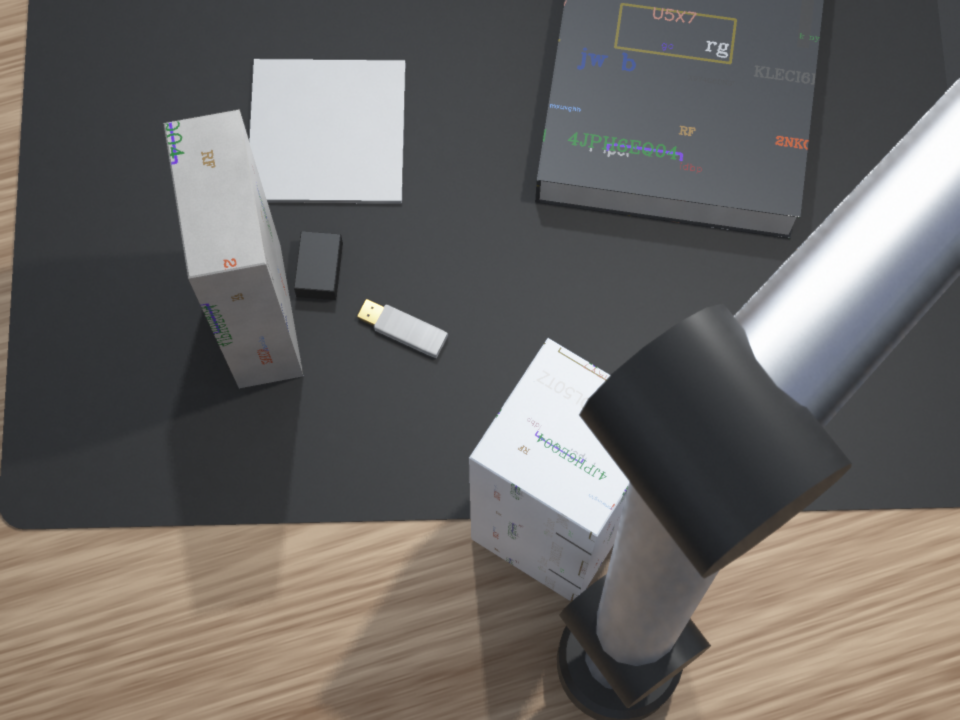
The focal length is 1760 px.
Distance between the plug seen at (x=404, y=328) and the surface at (x=929, y=134) please
I need it in cm. Number only.
55
What's the depth to the block seen at (x=318, y=265) in cm? Number only.
104
Tell me the distance from the viewpoint to the box seen at (x=233, y=247). I need it in cm. Number only.
86
Need depth of the tile seen at (x=328, y=130) from the camera. I need it in cm. Number only.
108
Distance of the plug seen at (x=404, y=328) from the lens in cm? Number only.
104
Estimate how far from the lens the surface at (x=624, y=122) is. I need it in cm. Number only.
105
Range to the surface at (x=293, y=337) in cm? Number only.
100
closer to camera: the surface at (x=64, y=269) or the surface at (x=929, y=134)?
surface at (x=929, y=134)
